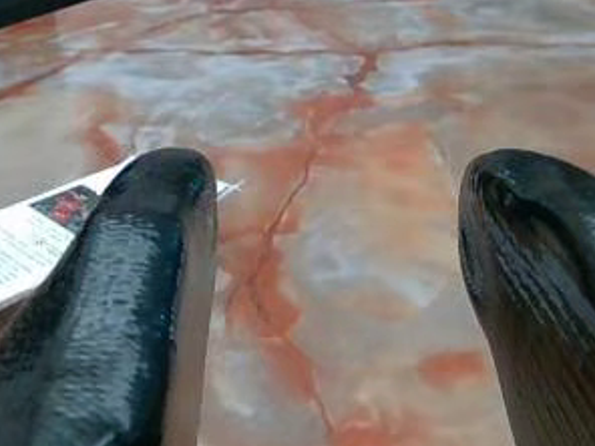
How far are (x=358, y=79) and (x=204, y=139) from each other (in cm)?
14.3

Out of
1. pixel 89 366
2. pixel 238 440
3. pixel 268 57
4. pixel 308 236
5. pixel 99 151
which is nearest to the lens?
pixel 89 366

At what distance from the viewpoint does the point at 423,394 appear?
0.281m

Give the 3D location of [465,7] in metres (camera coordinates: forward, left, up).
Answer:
(0.744, -0.150, 0.196)

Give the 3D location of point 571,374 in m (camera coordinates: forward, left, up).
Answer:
(0.071, -0.023, -0.013)

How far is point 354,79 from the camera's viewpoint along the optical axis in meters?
0.567

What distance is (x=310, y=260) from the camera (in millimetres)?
354

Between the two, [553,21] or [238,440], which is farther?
[553,21]

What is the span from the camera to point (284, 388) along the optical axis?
0.924 feet

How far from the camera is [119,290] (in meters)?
0.064

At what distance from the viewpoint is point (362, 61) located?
0.604 meters

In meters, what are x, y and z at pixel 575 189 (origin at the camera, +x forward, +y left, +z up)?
(0.081, -0.027, 0.003)

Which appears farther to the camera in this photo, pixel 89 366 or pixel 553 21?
pixel 553 21

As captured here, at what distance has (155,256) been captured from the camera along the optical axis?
6.8cm

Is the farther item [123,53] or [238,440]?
[123,53]

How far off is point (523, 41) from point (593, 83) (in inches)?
4.04

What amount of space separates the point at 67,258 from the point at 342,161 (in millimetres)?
380

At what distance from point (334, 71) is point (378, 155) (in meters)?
0.148

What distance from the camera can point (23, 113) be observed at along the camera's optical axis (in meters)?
0.520

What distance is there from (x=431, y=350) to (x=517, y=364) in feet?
0.723

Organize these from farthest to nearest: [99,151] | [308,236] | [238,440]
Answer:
[99,151]
[308,236]
[238,440]

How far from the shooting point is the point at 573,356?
0.071 m

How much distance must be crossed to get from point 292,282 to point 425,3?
0.495 metres
